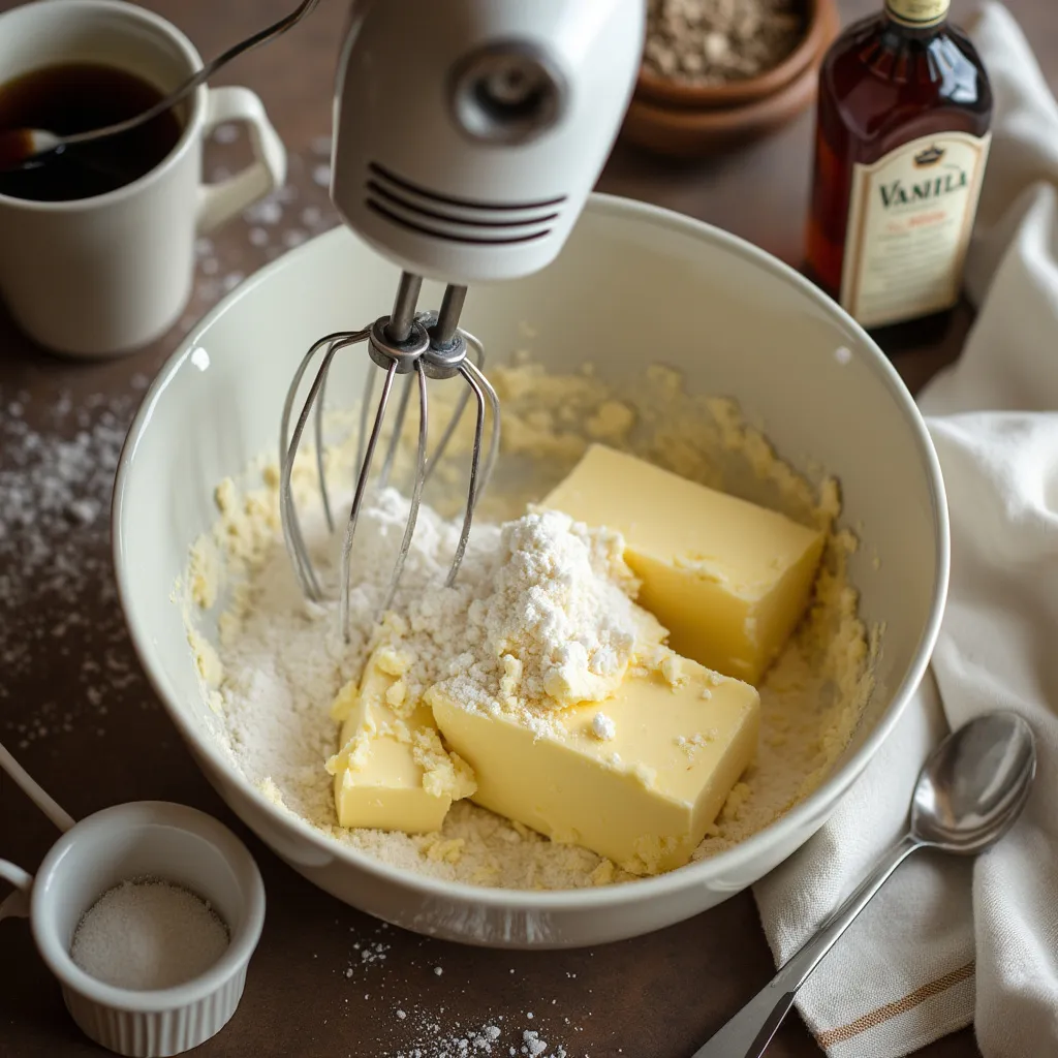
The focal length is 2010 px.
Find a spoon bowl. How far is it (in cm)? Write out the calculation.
Position in the image: (974, 784)
Edges: (932, 846), (1020, 717)
Size in the image = √((1020 − 932)² + (846 − 717)²) = 156 px
True size ≈ 5.0 cm
Depth = focal length × true size ÷ size in the image = 2010 × 5.0 ÷ 156 = 64.4 cm
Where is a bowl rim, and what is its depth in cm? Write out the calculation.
Position in the image: (549, 897)
Edges: (130, 630), (942, 599)
Size in the image = √((942 − 130)² + (630 − 599)²) = 813 px
True size ≈ 23.4 cm
Depth = focal length × true size ÷ size in the image = 2010 × 23.4 ÷ 813 = 57.9 cm
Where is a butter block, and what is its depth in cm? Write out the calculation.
Position in the image: (617, 763)
Edges: (474, 769), (753, 750)
Size in the image = √((753 − 474)² + (769 − 750)²) = 280 px
True size ≈ 8.6 cm
Depth = focal length × true size ÷ size in the image = 2010 × 8.6 ÷ 280 = 61.7 cm
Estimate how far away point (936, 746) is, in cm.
66.6
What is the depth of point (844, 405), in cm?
67.1
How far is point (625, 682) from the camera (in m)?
0.63
